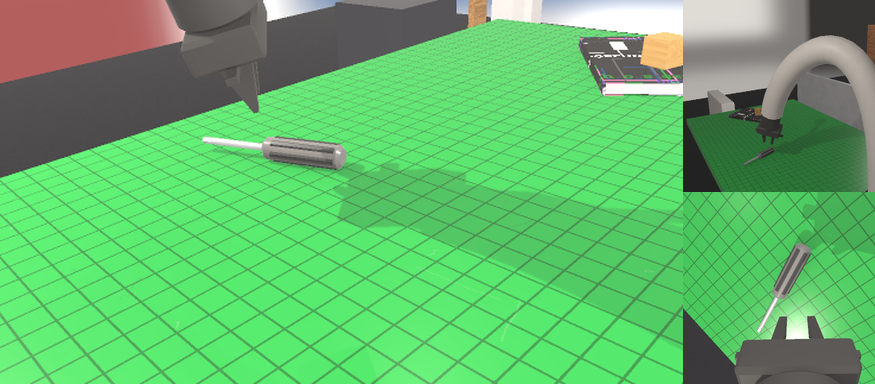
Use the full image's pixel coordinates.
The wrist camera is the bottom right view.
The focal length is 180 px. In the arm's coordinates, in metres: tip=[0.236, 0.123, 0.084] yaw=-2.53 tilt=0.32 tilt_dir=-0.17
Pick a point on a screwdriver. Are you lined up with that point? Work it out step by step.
Screwdriver: pixel (788, 277)
Where the gripper would land: (808, 293)
Offset right in the picture ≈ -0.021 m
Offset up in the picture ≈ 0.028 m
Picture right, in the arm's axes = (cos(yaw), sin(yaw)) = (cos(-2.53), sin(-2.53)) = (-0.819, -0.574)
Picture up, in the arm's axes = (-sin(yaw), cos(yaw)) = (0.574, -0.819)
Move = offset right · picture right + offset up · picture up = -0.021 · (-0.819, -0.574) + 0.028 · (0.574, -0.819) = (0.033, -0.011) m
New position = tip + move = (0.236, 0.123) + (0.033, -0.011) = (0.269, 0.112) m
Distance to move = √(0.033² + (-0.011)²) = 0.035 m
Lined up (within 0.02 m)? 0.035 ≥ 0.02, so no
